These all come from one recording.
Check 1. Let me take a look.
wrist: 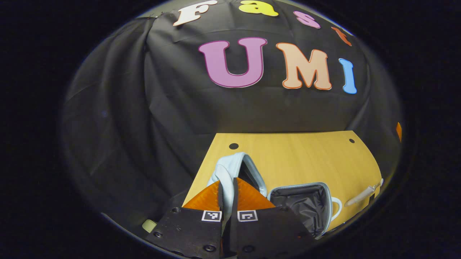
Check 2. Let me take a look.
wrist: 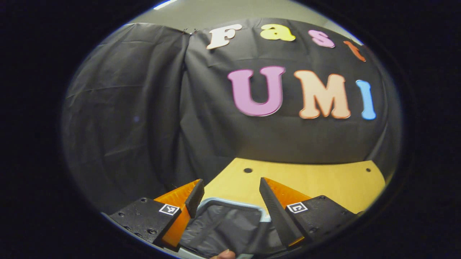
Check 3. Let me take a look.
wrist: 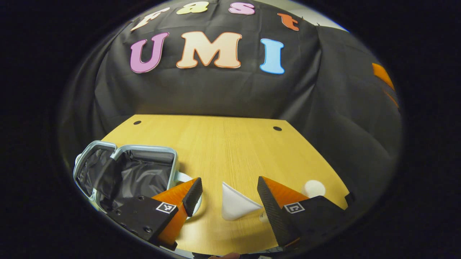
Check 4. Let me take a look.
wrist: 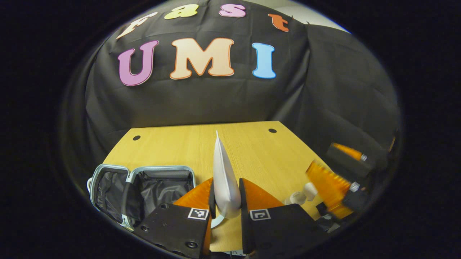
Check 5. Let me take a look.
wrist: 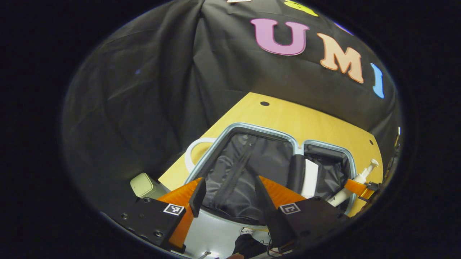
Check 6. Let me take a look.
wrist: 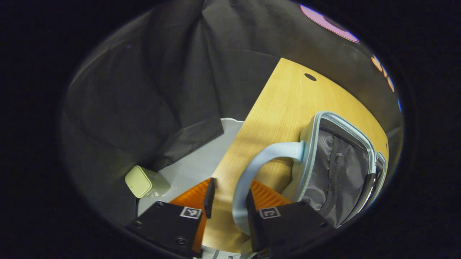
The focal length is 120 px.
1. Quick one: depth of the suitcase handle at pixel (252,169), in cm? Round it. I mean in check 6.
12
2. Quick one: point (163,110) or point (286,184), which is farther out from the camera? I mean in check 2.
point (163,110)
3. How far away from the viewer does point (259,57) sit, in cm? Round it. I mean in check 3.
53
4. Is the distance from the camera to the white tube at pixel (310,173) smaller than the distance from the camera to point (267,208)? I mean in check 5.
nope
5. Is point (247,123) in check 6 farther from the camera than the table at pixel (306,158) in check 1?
nope
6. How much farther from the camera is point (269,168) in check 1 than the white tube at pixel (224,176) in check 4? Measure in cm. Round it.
35
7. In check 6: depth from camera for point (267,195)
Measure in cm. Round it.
9
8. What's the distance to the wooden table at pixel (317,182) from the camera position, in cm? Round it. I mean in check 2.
41
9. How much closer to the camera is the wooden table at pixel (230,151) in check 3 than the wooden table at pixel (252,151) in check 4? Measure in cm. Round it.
9
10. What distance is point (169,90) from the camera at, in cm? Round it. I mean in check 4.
55
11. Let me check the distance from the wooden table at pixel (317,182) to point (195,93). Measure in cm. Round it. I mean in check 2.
99
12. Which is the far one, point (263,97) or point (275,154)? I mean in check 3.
point (263,97)
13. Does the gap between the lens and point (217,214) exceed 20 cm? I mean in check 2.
yep
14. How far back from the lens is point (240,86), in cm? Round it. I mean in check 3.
63
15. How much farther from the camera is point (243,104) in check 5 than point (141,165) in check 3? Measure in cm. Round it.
35
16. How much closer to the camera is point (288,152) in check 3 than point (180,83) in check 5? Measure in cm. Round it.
21
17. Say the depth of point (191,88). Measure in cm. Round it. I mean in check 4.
58
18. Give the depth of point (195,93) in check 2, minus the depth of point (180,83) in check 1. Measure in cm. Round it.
24
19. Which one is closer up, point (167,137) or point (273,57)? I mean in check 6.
point (273,57)
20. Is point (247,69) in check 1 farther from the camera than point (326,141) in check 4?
nope
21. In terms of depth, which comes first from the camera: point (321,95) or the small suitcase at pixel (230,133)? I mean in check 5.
small suitcase at pixel (230,133)
